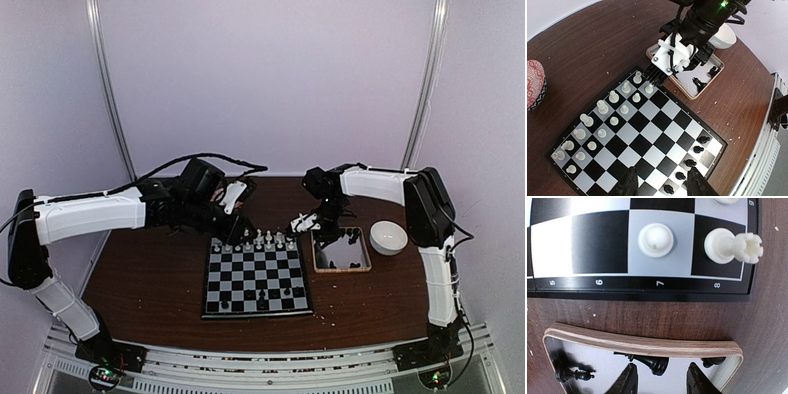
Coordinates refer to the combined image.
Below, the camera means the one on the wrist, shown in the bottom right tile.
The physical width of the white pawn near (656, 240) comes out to 1.6 cm.
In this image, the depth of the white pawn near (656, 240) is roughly 5.8 cm.
